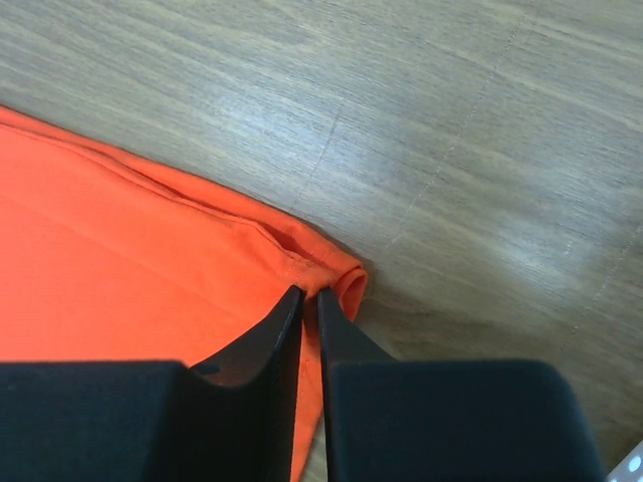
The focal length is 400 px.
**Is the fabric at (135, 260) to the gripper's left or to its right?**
left

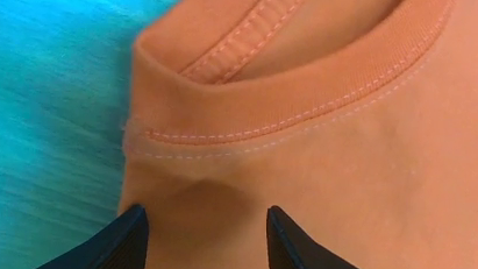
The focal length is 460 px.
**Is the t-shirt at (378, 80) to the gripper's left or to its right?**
right

